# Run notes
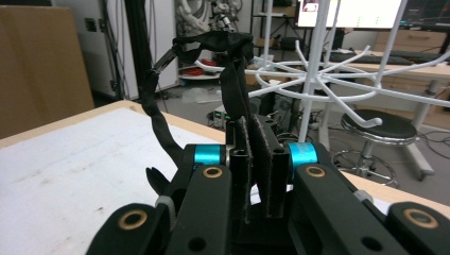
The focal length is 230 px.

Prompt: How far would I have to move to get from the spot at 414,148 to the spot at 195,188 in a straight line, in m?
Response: 2.10 metres

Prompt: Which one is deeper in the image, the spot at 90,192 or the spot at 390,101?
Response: The spot at 390,101

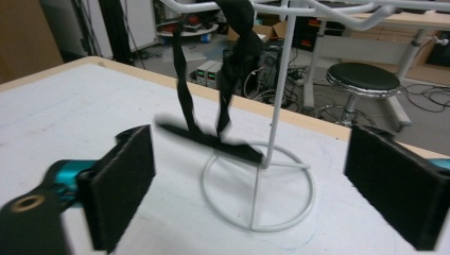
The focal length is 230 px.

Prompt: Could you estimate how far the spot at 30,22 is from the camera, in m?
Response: 1.45 metres

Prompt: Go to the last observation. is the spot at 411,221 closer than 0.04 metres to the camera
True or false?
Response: False

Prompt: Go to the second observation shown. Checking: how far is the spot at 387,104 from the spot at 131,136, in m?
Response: 2.07 metres

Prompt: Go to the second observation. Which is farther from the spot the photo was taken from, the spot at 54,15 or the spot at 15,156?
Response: The spot at 54,15

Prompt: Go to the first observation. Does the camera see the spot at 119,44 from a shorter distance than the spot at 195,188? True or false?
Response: False

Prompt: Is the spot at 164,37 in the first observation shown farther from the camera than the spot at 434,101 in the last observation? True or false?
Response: True

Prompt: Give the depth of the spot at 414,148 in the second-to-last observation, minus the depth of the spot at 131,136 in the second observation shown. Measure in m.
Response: 1.57 metres

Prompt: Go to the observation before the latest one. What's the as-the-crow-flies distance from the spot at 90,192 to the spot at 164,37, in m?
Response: 2.35 metres

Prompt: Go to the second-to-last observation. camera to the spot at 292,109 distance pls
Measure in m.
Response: 1.75 metres

